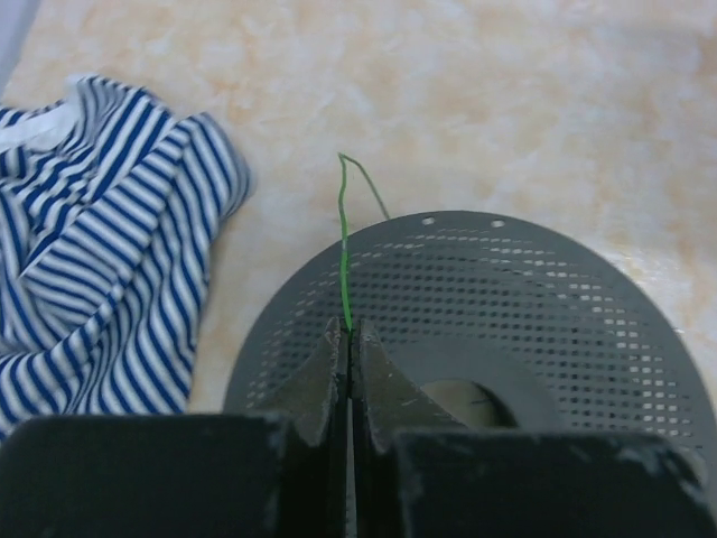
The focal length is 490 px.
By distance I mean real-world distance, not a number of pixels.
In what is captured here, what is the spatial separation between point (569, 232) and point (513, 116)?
77 millimetres

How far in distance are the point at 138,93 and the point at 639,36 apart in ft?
0.977

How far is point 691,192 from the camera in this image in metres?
0.267

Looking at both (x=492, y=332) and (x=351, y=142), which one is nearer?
(x=492, y=332)

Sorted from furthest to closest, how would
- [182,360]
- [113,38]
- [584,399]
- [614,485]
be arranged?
[113,38], [182,360], [584,399], [614,485]

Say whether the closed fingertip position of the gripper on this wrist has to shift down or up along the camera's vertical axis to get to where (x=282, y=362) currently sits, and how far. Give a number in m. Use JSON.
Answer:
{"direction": "down", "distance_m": 0.021}

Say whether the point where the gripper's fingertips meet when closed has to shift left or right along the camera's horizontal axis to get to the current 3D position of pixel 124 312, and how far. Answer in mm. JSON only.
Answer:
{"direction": "left", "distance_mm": 124}

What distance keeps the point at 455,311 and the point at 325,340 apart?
0.095 metres

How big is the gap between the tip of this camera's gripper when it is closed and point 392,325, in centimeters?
6.0

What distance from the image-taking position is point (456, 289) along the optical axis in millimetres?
206

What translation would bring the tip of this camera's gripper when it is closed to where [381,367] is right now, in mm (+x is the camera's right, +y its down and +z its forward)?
(7, 1, -47)

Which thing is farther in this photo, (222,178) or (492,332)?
(222,178)

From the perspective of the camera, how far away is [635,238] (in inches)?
10.49

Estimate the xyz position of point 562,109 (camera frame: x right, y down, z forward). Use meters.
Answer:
(0.120, -0.094, 0.286)

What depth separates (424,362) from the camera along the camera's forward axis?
0.203 metres

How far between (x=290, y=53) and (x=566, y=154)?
0.605ft

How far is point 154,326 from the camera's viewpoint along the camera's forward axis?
0.251 m

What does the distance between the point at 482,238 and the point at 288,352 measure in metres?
0.097

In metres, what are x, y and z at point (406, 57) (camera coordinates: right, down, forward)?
(0.030, -0.133, 0.304)

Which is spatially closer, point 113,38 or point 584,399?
point 584,399

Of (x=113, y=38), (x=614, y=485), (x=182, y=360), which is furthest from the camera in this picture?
(x=113, y=38)

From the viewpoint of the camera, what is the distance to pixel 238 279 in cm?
29.0

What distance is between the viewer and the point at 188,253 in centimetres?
25.7

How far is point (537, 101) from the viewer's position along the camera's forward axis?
28.8 centimetres

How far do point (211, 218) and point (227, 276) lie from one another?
4.3cm

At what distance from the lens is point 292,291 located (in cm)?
21.5

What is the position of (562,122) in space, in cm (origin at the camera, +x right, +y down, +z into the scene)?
(12.0, -8.6, 28.4)
